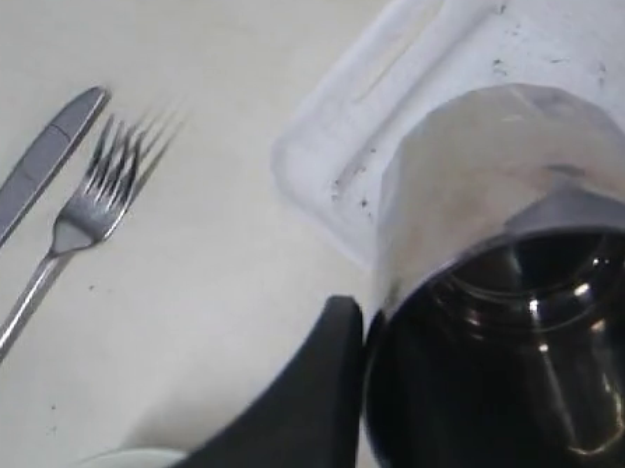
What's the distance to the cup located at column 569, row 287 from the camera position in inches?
Roughly 6.6 in
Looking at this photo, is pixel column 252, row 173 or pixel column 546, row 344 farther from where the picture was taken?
Pixel column 252, row 173
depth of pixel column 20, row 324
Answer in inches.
Roughly 13.1 in
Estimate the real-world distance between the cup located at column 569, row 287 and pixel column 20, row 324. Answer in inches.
Roughly 10.2 in
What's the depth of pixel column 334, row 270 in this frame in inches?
Roughly 12.4 in
